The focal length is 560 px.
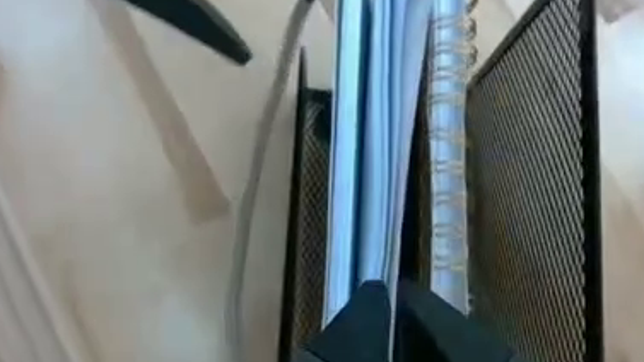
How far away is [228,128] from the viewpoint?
287 millimetres

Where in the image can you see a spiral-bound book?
(446, 113)

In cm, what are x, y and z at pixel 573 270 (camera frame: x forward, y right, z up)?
(15.1, 7.1, -2.5)

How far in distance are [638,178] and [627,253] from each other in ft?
0.14

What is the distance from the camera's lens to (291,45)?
0.30 meters

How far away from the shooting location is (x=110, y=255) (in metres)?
0.27

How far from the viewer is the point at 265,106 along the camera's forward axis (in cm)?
29.1

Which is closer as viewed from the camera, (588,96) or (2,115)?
(588,96)

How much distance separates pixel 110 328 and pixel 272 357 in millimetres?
77

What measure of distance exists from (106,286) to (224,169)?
7.8cm

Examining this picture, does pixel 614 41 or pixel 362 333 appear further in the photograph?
pixel 614 41

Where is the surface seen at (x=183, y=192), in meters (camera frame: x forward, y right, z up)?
(0.279, -0.068, -0.006)

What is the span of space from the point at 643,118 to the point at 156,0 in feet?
0.87

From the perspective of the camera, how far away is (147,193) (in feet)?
0.91

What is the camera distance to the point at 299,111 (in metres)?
0.28

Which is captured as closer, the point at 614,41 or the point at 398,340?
the point at 398,340

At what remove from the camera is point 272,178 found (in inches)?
11.09

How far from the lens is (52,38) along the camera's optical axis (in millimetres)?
295
